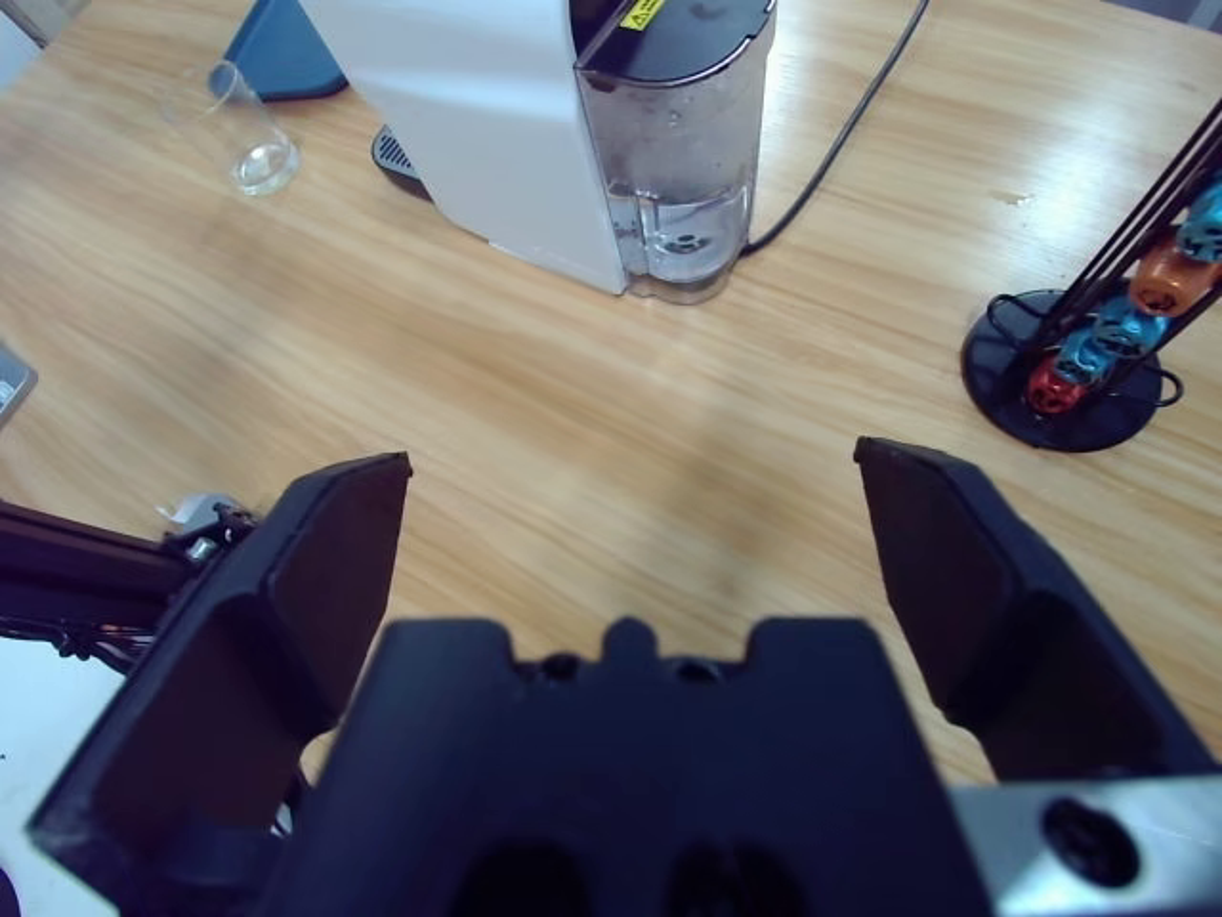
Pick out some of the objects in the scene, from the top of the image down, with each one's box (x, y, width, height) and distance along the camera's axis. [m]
- white coffee machine: [302, 0, 473, 302], 0.299 m
- clear glass cup: [160, 61, 140, 134], 0.444 m
- black capsule holder: [960, 101, 262, 352], 0.353 m

